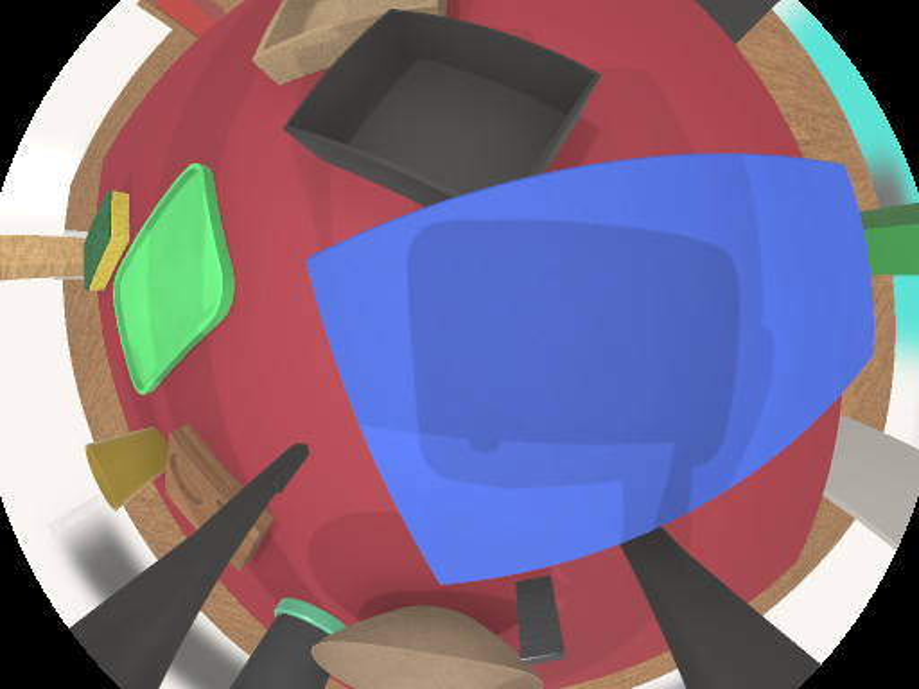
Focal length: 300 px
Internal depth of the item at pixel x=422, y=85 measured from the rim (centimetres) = 4.1 cm
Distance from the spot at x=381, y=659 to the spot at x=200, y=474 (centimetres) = 23.8 cm
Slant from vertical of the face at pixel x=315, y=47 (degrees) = 0 degrees
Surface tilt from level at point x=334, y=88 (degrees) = 90 degrees
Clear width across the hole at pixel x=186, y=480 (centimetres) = 4.9 cm
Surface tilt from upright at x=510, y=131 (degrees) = 90 degrees
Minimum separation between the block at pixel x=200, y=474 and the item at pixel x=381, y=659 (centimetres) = 9.1 cm
